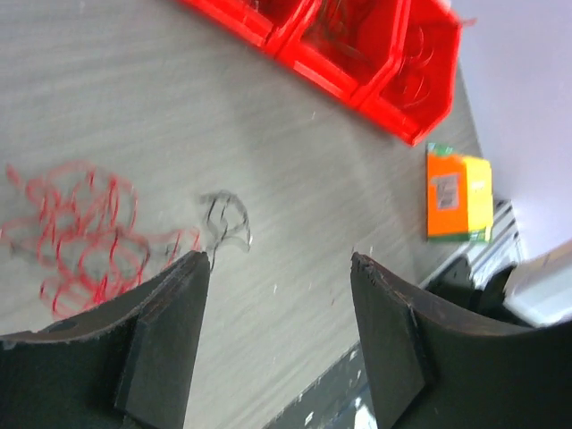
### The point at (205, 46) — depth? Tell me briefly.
Depth: 35.1 cm.

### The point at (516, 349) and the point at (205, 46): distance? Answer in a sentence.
I get 37.6 cm.

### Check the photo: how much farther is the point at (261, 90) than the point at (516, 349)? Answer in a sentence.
Depth difference is 34.1 cm.

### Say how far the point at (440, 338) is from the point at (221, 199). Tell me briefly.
roughly 30.6 cm

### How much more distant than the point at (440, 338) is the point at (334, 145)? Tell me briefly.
Looks like 38.0 cm.

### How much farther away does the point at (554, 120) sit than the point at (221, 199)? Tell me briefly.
Something like 24.4 cm.

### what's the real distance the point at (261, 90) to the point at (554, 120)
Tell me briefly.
About 53.4 cm, straight-line.

